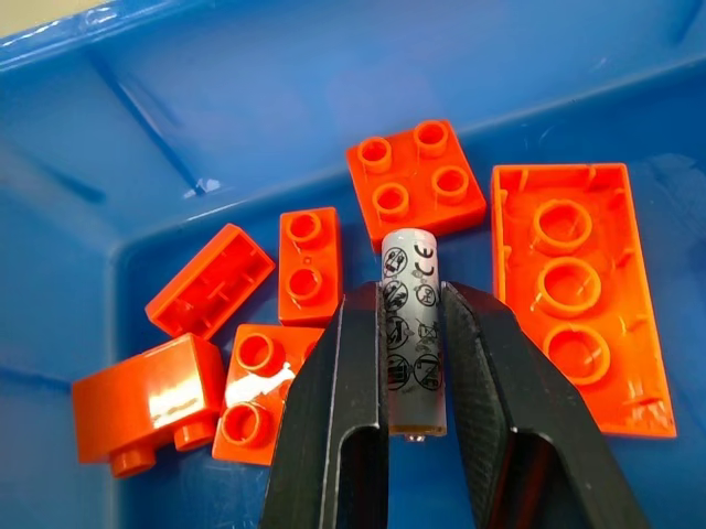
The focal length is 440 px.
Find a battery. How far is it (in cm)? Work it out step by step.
Location: (410, 259)
Endpoints: (407, 228), (419, 439)
Span in the image = sqrt((419 - 407)^2 + (439 - 228)^2) = 211 px
Physical span: about 5.1 cm
Depth = focal length * physical span / span in the image = 440 * 5.1 / 211 = 10.6 cm
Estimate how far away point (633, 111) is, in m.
0.129
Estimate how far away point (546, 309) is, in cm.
9.9
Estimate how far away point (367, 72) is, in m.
0.112
